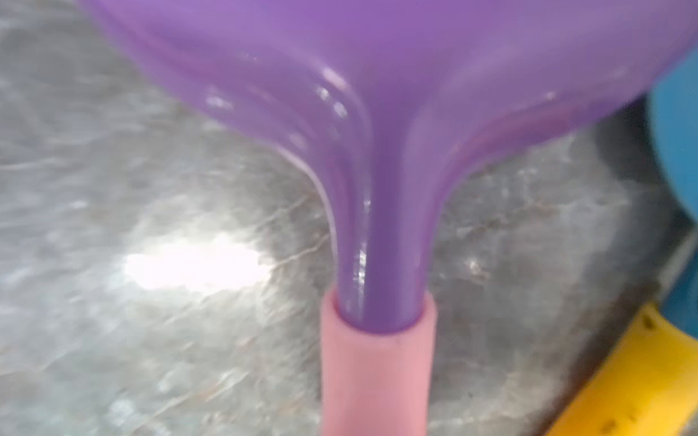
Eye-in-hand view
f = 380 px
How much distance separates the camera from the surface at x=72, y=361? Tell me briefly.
Looks like 9.9 cm.

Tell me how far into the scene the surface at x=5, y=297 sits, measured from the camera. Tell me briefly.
The depth is 9.1 cm.

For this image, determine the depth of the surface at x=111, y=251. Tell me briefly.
Depth: 8.6 cm.

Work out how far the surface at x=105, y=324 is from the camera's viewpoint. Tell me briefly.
It's 9.4 cm away.

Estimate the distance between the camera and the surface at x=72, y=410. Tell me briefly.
10.6 cm from the camera.

